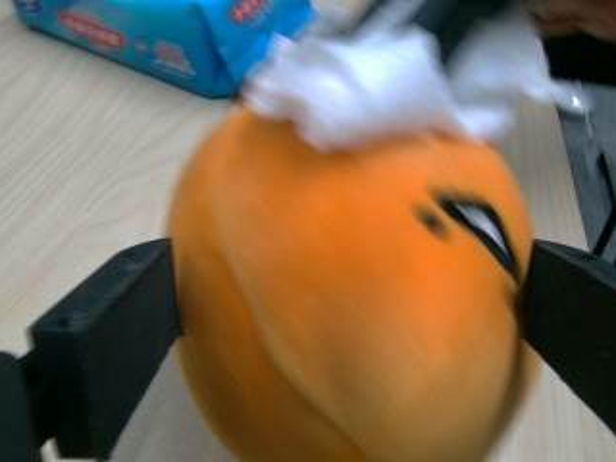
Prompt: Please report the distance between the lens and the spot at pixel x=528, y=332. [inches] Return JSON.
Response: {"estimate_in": 4}

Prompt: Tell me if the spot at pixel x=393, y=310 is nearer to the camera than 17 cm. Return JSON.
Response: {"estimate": true}

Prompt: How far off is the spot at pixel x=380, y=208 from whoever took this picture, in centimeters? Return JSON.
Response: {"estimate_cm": 9}

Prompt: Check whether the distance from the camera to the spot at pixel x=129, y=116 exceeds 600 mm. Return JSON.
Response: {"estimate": false}

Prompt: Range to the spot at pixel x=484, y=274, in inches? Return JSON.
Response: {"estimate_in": 4}

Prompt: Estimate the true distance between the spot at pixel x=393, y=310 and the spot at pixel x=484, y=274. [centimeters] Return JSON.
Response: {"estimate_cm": 3}

